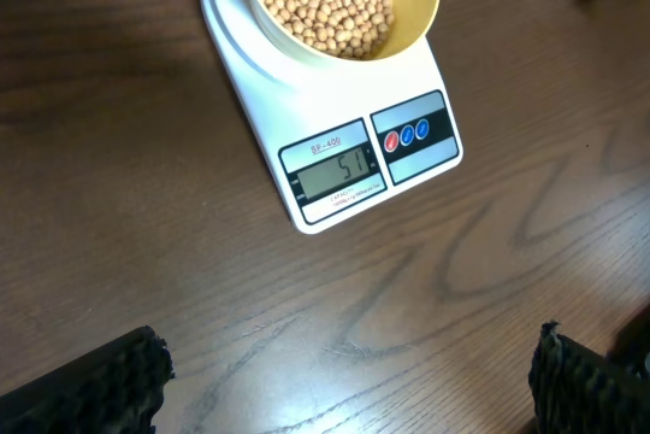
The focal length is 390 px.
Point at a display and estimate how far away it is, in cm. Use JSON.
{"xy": [346, 166], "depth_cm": 27.5}
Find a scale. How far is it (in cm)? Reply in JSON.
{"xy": [354, 125], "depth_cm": 27.6}
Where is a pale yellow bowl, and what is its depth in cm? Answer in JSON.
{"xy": [413, 28], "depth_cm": 24.7}
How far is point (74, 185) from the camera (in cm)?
22.9
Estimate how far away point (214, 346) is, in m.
0.254
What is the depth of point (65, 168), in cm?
22.8
